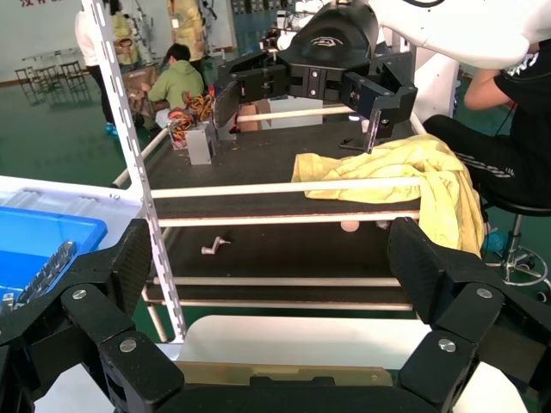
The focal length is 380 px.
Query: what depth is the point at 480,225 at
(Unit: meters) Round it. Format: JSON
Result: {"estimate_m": 1.18}
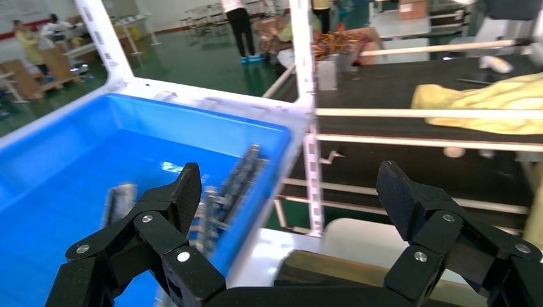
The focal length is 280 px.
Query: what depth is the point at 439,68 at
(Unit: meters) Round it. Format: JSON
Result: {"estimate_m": 1.30}
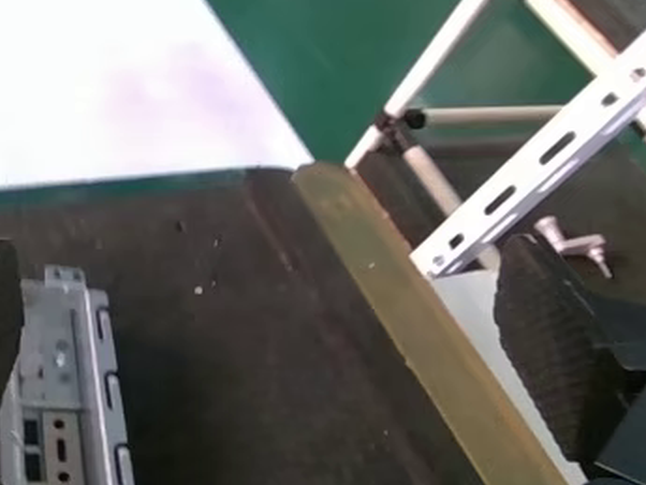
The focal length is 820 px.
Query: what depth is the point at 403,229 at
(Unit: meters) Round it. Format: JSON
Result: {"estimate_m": 1.17}
